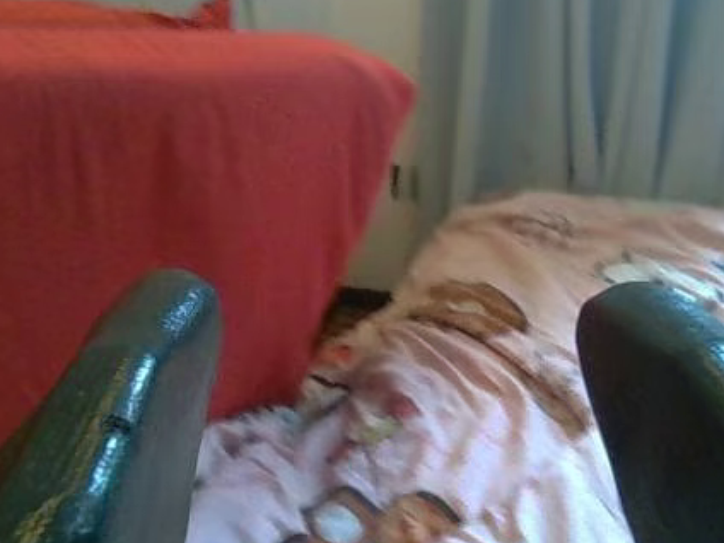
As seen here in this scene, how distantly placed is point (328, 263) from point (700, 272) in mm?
677

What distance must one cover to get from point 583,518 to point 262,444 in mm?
318

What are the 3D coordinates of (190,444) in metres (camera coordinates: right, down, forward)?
(-0.022, 0.022, 0.088)

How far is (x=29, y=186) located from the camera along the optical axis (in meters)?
0.330

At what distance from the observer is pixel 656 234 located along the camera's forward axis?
1200 millimetres

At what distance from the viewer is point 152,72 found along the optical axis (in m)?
0.381

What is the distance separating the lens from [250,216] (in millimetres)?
515

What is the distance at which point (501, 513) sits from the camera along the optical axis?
574 millimetres

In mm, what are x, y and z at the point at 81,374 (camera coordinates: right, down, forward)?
(-29, 11, 71)

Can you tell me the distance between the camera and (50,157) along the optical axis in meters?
0.335

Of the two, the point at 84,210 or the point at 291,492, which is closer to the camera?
the point at 84,210

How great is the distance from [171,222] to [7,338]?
0.398ft

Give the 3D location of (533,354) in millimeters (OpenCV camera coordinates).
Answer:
(210, 103, 844)

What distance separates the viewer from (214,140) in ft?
1.440

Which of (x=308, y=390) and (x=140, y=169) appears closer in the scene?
(x=140, y=169)

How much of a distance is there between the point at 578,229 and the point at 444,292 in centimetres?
33.5

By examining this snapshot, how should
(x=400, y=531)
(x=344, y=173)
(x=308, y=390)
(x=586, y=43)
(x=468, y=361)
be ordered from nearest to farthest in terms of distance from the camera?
(x=400, y=531), (x=344, y=173), (x=468, y=361), (x=308, y=390), (x=586, y=43)

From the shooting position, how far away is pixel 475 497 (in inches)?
24.18

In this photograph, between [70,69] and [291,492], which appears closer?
[70,69]

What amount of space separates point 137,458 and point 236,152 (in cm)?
41.9

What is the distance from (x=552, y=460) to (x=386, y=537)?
17.1cm

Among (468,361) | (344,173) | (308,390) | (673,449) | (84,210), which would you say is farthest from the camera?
(308,390)

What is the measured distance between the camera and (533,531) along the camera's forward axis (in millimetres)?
548
